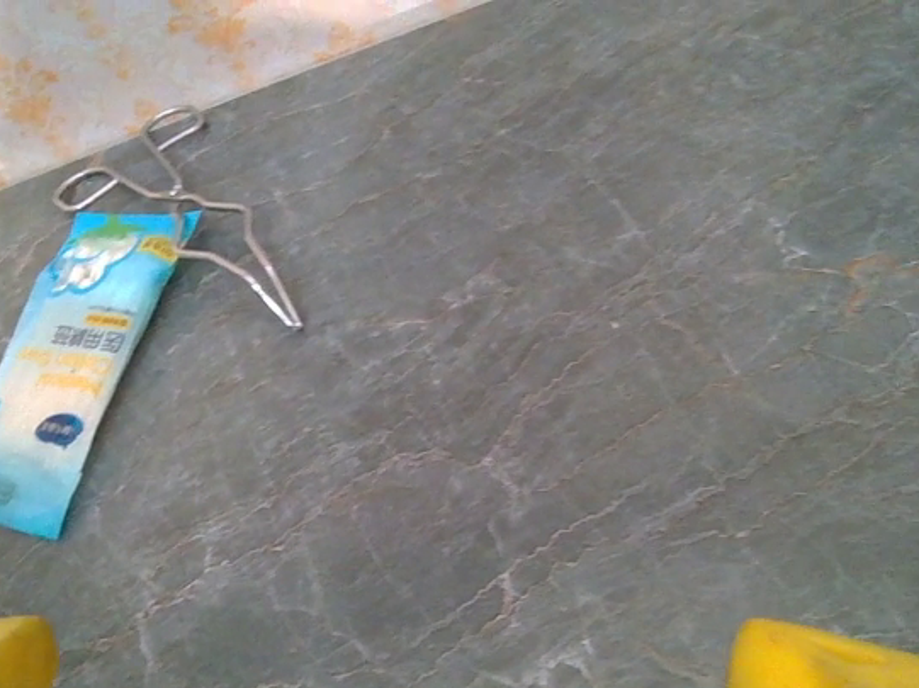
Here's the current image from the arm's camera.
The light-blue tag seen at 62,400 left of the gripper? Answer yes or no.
Yes

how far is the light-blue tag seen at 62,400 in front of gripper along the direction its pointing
Around 20.9cm to go.

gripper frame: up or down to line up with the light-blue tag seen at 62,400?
Move the gripper down.

